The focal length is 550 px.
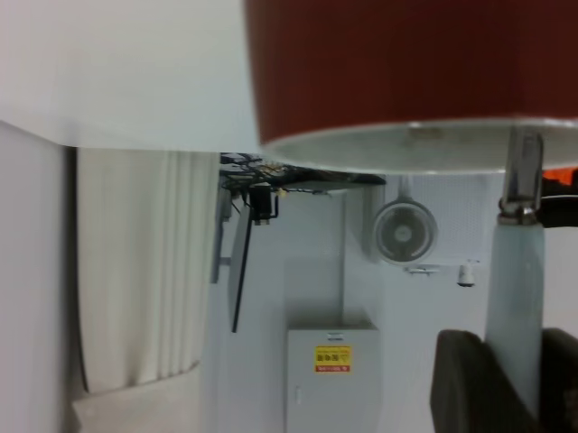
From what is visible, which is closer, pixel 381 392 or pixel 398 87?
pixel 398 87

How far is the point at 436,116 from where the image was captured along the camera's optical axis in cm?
9.0

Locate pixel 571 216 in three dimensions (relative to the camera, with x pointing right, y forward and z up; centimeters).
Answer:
(133.9, 259.0, 2.0)

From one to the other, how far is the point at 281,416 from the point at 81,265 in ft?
9.059

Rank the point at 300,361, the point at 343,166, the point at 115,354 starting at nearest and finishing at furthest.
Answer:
the point at 343,166
the point at 115,354
the point at 300,361

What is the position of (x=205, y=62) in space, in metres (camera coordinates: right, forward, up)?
(-0.050, 0.347, 0.100)

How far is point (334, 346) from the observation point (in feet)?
10.318

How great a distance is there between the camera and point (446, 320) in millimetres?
3178

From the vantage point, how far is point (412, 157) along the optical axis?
0.561 ft

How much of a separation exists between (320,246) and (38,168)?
2.611m

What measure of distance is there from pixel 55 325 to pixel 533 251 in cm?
69.8

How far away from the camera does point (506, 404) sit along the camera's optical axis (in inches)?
3.65

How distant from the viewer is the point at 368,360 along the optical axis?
3.150 m

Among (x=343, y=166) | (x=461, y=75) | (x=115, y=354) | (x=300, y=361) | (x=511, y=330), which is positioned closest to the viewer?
(x=461, y=75)

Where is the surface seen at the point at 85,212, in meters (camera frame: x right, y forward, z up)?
(-0.248, 0.689, 0.011)

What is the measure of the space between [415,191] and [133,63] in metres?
2.605

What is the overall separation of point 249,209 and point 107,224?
116.1 cm

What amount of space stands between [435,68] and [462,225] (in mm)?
2899

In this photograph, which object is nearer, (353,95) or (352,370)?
(353,95)

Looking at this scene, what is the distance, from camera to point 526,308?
0.113 metres

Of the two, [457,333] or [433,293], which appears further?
[433,293]

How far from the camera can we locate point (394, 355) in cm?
318.8

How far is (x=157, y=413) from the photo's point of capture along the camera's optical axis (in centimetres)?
77.4
